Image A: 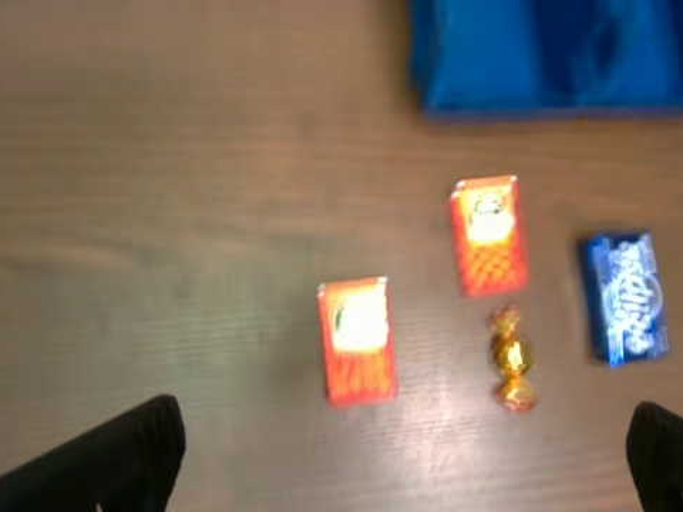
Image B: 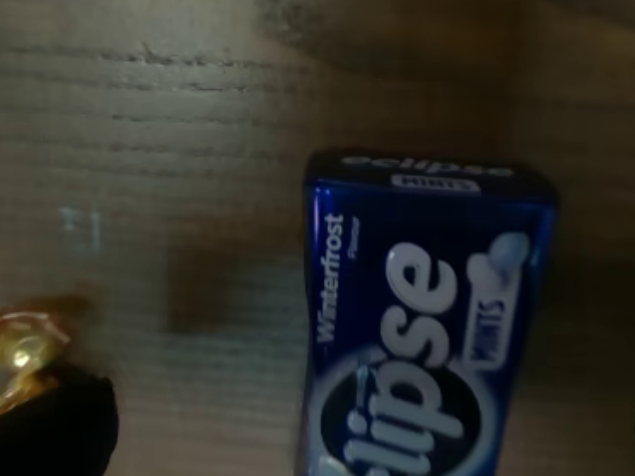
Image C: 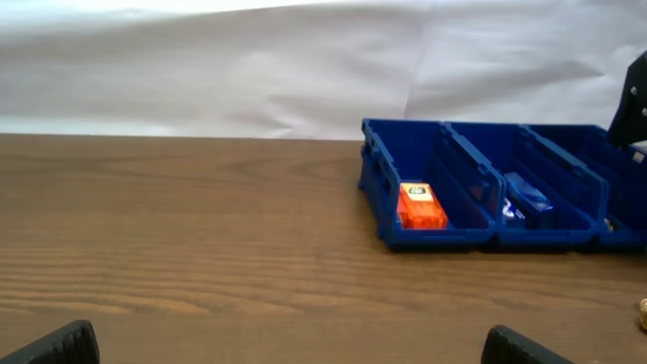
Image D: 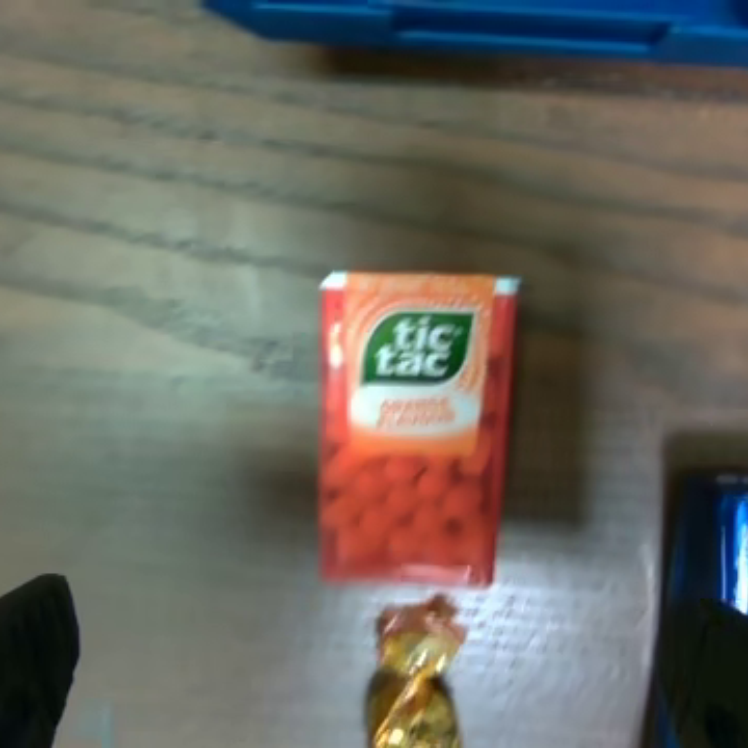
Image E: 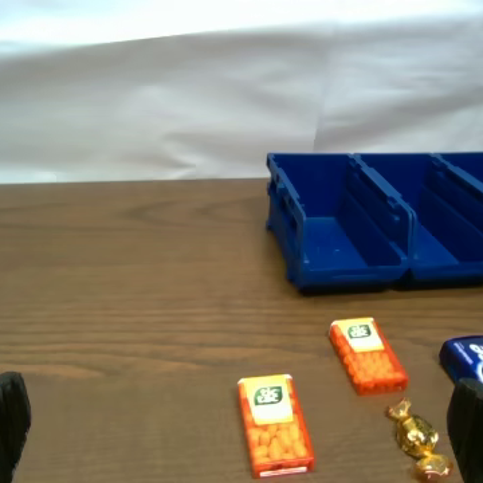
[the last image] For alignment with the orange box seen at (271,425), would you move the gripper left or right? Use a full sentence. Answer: To bring the tool in line with the orange box seen at (271,425), nudge it right.
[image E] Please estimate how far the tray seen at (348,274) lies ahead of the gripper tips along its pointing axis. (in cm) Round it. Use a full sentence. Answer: The axial distance from the jaws to the tray seen at (348,274) is 27 centimetres.
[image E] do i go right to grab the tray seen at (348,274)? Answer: yep
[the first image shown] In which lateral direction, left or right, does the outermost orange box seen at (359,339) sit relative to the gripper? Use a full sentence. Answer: In the photo, the outermost orange box seen at (359,339) is found to the left of the gripper.
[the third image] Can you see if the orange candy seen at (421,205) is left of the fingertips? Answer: nope
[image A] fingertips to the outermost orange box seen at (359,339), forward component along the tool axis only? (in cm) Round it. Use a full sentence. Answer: Looking down the gripper's axis, the fingertips are behind the outermost orange box seen at (359,339) by 13 centimetres.
